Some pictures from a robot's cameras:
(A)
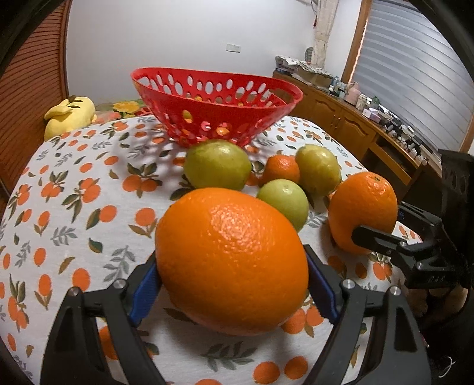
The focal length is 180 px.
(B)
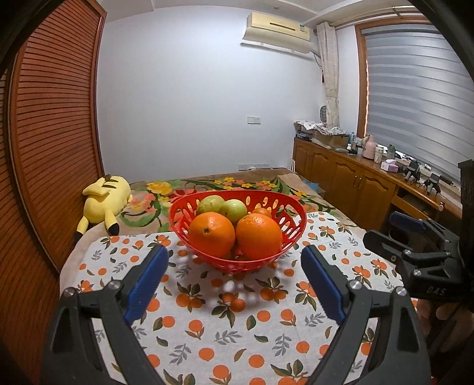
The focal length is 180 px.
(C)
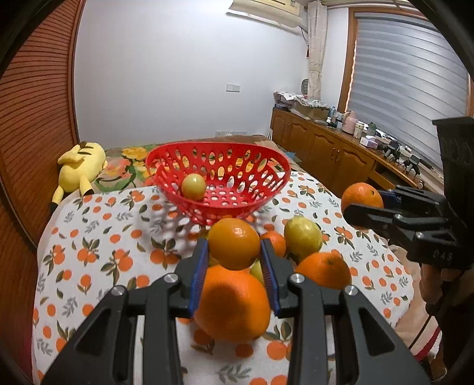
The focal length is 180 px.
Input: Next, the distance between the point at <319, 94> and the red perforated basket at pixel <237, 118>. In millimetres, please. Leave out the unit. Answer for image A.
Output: 1729
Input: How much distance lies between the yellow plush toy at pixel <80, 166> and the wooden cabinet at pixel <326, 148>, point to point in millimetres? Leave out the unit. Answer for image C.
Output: 1887
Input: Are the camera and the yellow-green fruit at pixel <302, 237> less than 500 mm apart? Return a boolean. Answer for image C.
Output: True
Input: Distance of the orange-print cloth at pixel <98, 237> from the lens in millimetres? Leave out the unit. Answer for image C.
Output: 247
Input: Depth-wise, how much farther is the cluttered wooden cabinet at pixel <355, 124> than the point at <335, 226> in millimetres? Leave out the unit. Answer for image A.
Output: 990
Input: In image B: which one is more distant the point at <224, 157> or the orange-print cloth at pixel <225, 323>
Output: point at <224, 157>
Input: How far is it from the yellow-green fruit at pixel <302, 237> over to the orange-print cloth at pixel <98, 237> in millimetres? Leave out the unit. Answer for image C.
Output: 340
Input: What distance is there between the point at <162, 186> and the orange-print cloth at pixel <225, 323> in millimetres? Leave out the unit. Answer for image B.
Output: 1247
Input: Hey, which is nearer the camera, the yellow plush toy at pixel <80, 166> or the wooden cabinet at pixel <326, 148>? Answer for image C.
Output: yellow plush toy
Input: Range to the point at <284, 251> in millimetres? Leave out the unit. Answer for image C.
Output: 250
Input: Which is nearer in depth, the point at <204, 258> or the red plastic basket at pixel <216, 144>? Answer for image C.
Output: point at <204, 258>
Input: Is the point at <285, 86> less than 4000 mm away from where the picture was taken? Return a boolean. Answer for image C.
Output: True
